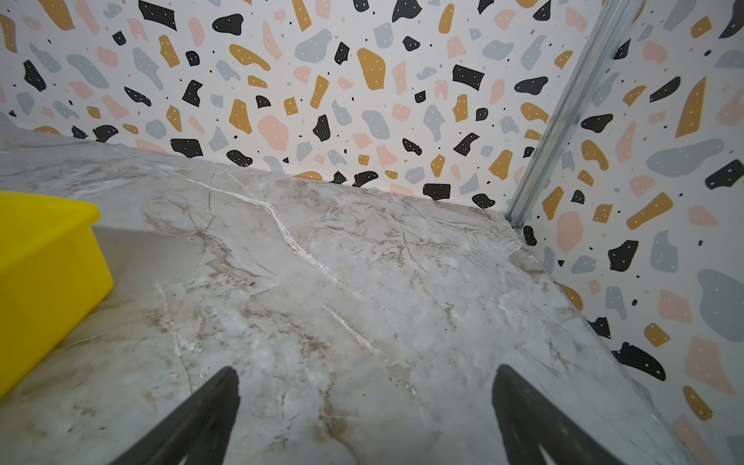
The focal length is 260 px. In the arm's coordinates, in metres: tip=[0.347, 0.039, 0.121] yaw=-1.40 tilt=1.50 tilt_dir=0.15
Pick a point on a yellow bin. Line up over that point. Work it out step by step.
Yellow bin: pixel (58, 252)
Where the gripper would land: below the picture
Gap right in the picture ~ -0.202 m
Gap up in the picture ~ 0.092 m
Picture right, in the arm's axes = (cos(yaw), sin(yaw)) = (cos(-1.40), sin(-1.40)) = (0.170, -0.985)
Picture up, in the arm's axes = (-sin(yaw), cos(yaw)) = (0.985, 0.170)
Move = gap right * picture right + gap up * picture up = -0.202 * (0.170, -0.985) + 0.092 * (0.985, 0.170) = (0.056, 0.215) m
New position = tip + move = (0.347, 0.039) + (0.056, 0.215) = (0.403, 0.254) m
Length of the move = sqrt(0.056**2 + 0.215**2) = 0.222 m
Lined up already (within 0.02 m)? 0.222 >= 0.02, so no
